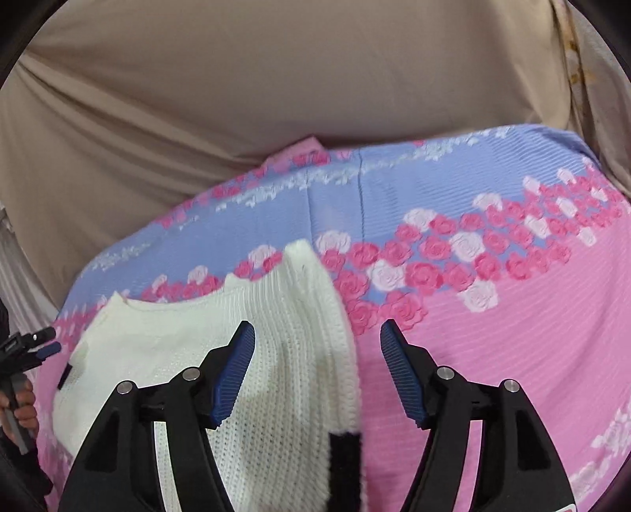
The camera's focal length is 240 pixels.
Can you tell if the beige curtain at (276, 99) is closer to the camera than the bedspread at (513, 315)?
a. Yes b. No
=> b
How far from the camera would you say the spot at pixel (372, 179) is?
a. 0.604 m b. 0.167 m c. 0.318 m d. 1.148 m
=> c
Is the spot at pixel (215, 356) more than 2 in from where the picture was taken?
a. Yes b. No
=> a
